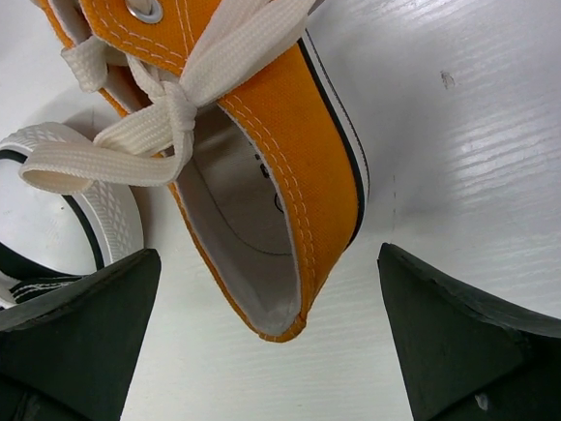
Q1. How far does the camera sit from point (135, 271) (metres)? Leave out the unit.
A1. 0.125

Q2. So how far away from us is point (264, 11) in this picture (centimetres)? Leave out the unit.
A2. 9.7

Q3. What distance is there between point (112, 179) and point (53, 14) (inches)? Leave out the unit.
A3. 1.7

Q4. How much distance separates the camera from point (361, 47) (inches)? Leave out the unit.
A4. 5.8

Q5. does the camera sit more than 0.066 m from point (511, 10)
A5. yes

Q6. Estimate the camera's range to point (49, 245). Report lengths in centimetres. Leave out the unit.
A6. 17.3

